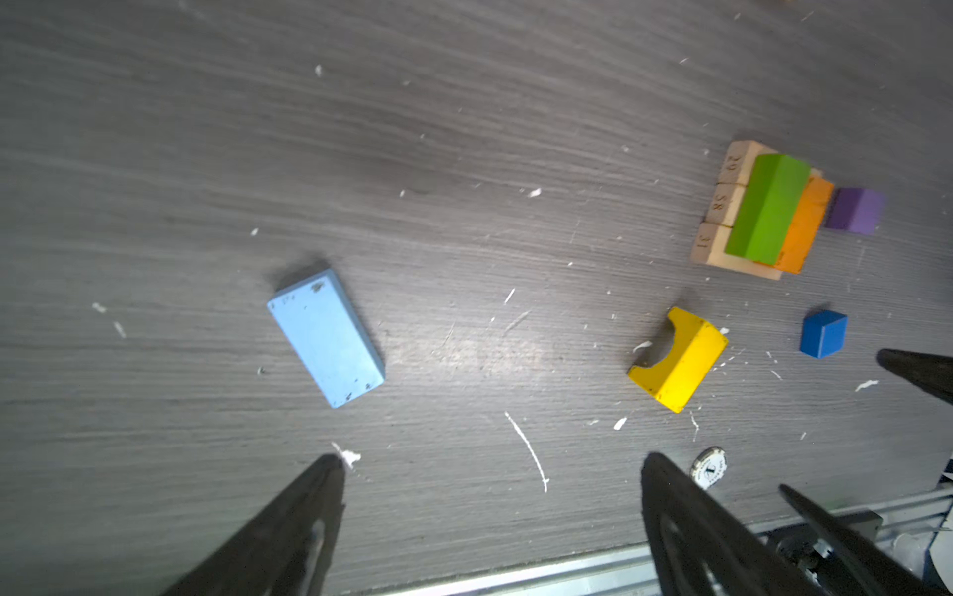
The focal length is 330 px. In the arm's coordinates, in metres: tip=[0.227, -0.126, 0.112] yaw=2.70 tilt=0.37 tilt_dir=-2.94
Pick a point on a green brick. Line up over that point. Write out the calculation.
Green brick: at (779, 175)
Going straight down, the gripper lands at: (428, 335)
Offset right in the image ~ 0.207 m
Offset up in the image ~ 0.084 m
Image right, in the arm's axes = (cos(yaw), sin(yaw)) = (cos(2.70), sin(2.70)) = (-0.904, 0.427)
Image up, in the arm's axes = (-sin(yaw), cos(yaw)) = (-0.427, -0.904)
Move = offset right * image right + offset up * image up = 0.207 * (-0.904, 0.427) + 0.084 * (-0.427, -0.904) = (-0.223, 0.012) m
Target = tip + move = (0.227, -0.126) + (-0.223, 0.012) = (0.004, -0.114) m
Distance to move = sqrt((-0.223)**2 + 0.012**2) = 0.223 m
Already lined up (within 0.02 m)? 0.223 >= 0.02, so no
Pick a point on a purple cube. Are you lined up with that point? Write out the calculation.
Purple cube: at (858, 203)
Going straight down, the gripper lands at: (428, 335)
Offset right in the image ~ 0.320 m
Offset up in the image ~ 0.066 m
Image right, in the arm's axes = (cos(yaw), sin(yaw)) = (cos(2.70), sin(2.70)) = (-0.904, 0.427)
Image up, in the arm's axes = (-sin(yaw), cos(yaw)) = (-0.427, -0.904)
Move = offset right * image right + offset up * image up = 0.320 * (-0.904, 0.427) + 0.066 * (-0.427, -0.904) = (-0.317, 0.077) m
Target = tip + move = (0.227, -0.126) + (-0.317, 0.077) = (-0.090, -0.049) m
Distance to move = sqrt((-0.317)**2 + 0.077**2) = 0.326 m
Lined up (within 0.02 m)? 0.326 >= 0.02, so no
